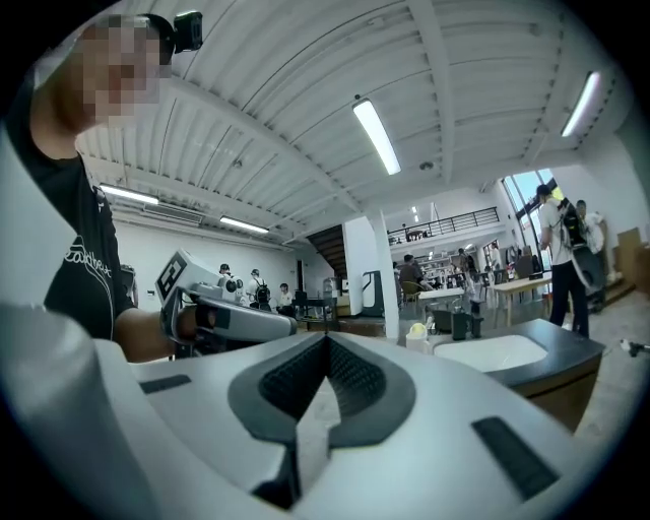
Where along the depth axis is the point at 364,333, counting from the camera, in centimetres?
281.7 cm
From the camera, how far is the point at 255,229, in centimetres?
316.2 cm
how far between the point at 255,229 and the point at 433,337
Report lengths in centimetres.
343.3 cm
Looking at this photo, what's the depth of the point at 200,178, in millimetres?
1859 mm
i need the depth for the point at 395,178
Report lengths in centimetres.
237.2 cm
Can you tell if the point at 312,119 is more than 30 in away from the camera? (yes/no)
yes
